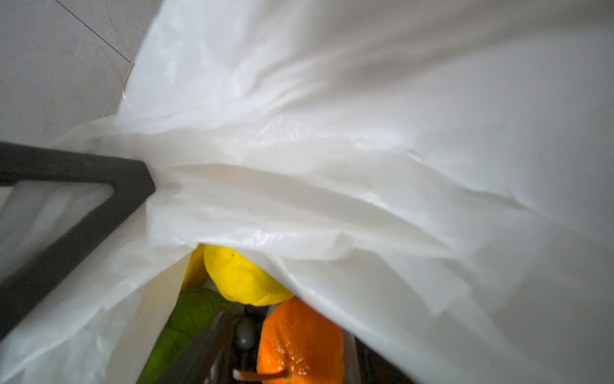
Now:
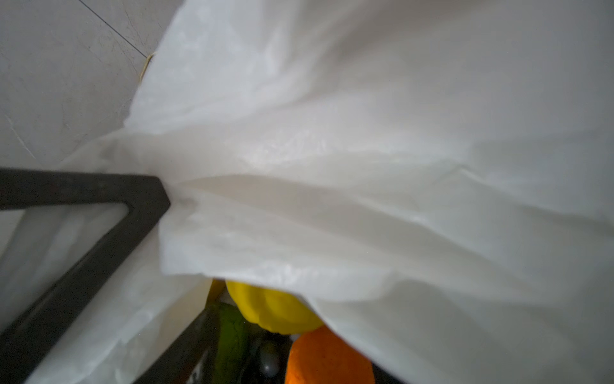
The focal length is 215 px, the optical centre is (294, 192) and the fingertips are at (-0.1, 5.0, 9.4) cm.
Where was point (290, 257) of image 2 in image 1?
[261, 224]
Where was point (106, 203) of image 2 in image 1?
[93, 182]
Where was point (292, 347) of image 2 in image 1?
[265, 320]
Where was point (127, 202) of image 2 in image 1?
[113, 183]
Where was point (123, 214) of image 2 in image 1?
[109, 194]
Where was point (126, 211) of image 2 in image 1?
[112, 192]
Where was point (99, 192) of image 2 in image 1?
[86, 170]
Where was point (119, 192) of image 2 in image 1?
[106, 172]
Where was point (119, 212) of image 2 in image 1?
[105, 192]
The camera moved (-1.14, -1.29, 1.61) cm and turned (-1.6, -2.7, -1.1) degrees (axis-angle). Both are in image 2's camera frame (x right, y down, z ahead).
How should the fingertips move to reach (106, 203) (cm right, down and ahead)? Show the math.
Same point in image 1: (93, 182)
Lens distortion: small
Corrected for the turn = (93, 182) rotated by (1.6, 2.7, 1.1) degrees = (111, 173)
Parallax in y = 173 - 203 = -30 px
Pixels from centre = 173 - 192 = -19 px
Depth = (focal length * move down - pixels from centre * move ahead) / parallax = (215 * (-1.29) - (-19) * 1.61) / (-30) = (-277.35 - (-30.59)) / (-30) = -246.76 / (-30) = 8.2 cm
Right of the camera = (x - centre x) * depth / focal length = (106 - 294) * 8.2 / 215 = -7.2 cm
Down from the camera = (y - centre y) * depth / focal length = (203 - 192) * 8.2 / 215 = 0.4 cm
From the fingertips = (right, down, depth) - fingertips = (-7.2, 0.4, 8.2) - (-0.1, 5.0, 9.4) = (-7.1, -4.6, -1.2) cm
Is that point where the fingertips would close? no
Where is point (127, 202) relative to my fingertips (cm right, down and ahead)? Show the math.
Same point in image 1: (113, 183)
Lens distortion: small
Corrected for the turn = (113, 183) rotated by (1.6, 2.7, 1.1) degrees = (130, 174)
Parallax in y = 174 - 202 = -28 px
Pixels from centre = 174 - 192 = -18 px
Depth = (focal length * move down - pixels from centre * move ahead) / parallax = (215 * (-1.29) - (-18) * 1.61) / (-28) = (-277.35 - (-28.98)) / (-28) = -248.37 / (-28) = 8.9 cm
Right of the camera = (x - centre x) * depth / focal length = (127 - 294) * 8.9 / 215 = -6.9 cm
Down from the camera = (y - centre y) * depth / focal length = (202 - 192) * 8.9 / 215 = 0.4 cm
From the fingertips = (right, down, depth) - fingertips = (-6.9, 0.4, 8.9) - (-0.1, 5.0, 9.4) = (-6.8, -4.6, -0.5) cm
Is that point where the fingertips would close? no
